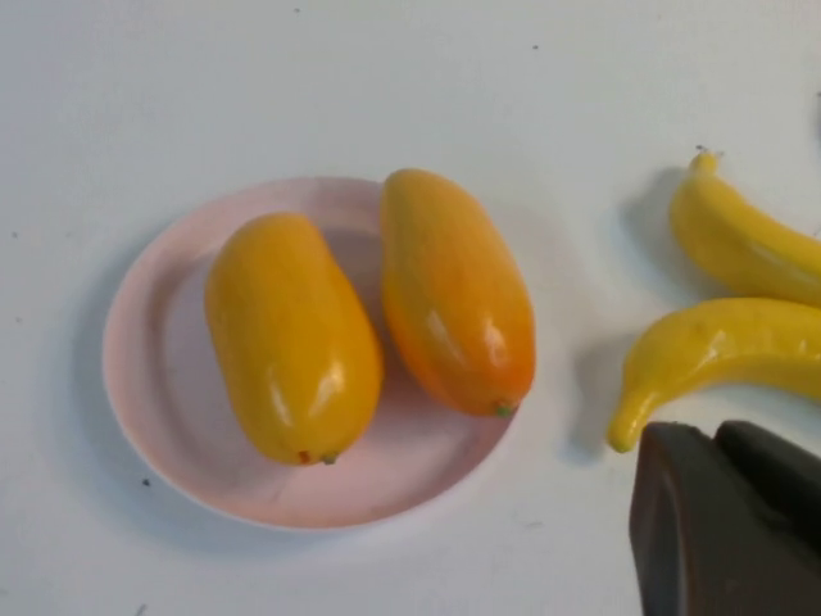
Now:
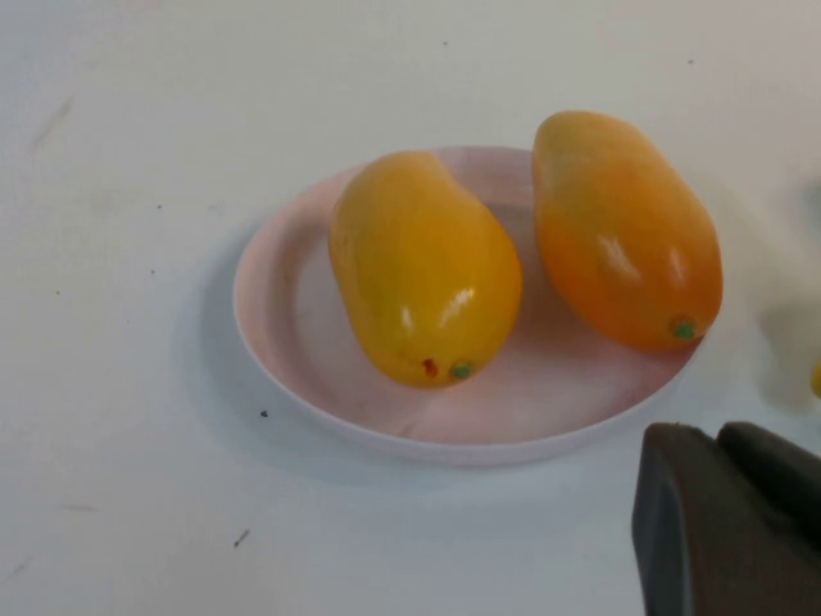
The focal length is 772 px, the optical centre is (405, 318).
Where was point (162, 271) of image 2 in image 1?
[26, 318]
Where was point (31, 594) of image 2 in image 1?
out of view
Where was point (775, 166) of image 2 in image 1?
[601, 183]
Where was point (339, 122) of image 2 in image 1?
[193, 119]
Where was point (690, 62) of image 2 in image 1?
[537, 46]
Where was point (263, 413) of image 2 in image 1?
[144, 482]
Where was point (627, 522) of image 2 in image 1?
[455, 571]
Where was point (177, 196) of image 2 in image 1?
[31, 221]
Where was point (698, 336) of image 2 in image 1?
[516, 405]
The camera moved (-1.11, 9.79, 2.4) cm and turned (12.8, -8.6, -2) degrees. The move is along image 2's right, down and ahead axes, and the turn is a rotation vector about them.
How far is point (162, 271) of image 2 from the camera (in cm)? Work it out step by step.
Same point in image 1: (26, 318)
Lens distortion: small
Corrected for the turn = (26, 318) rotated by (-12.8, 8.6, 2) degrees = (152, 477)
Disparity in y = 477 - 271 = 206 px
Pixels from centre = 477 - 318 = 159 px
Depth = (focal length × move down - pixels from centre × move ahead) / disparity = (772 × 9.79 - 159 × 2.4) / 206 = (7557.88 - 381.6) / 206 = 7176.28 / 206 = 34.8 cm
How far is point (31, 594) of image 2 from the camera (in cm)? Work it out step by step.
Same point in image 1: out of view, so can't triangulate
Estimated depth ≈ 23.2 cm
